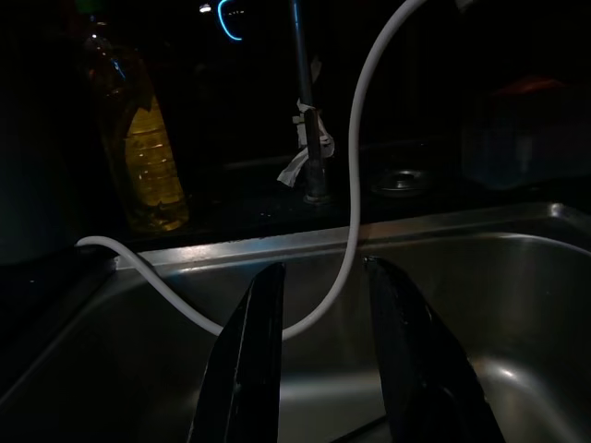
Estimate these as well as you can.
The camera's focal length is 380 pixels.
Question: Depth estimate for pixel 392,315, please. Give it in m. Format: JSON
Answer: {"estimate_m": 0.083}

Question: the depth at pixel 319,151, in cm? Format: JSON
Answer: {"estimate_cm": 37.8}

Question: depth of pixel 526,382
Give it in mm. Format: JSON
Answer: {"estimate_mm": 392}

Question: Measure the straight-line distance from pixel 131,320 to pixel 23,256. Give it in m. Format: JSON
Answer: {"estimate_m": 0.138}

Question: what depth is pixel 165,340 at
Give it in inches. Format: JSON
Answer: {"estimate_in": 16.2}

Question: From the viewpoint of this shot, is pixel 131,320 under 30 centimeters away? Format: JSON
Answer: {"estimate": false}

